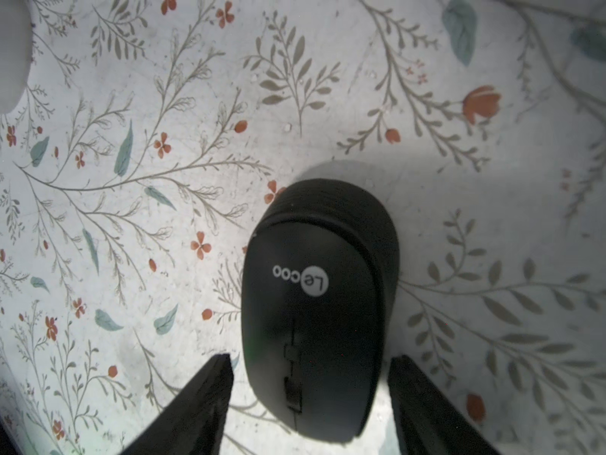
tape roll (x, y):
tape roll not found
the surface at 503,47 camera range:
0.08 m
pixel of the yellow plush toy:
not in the image
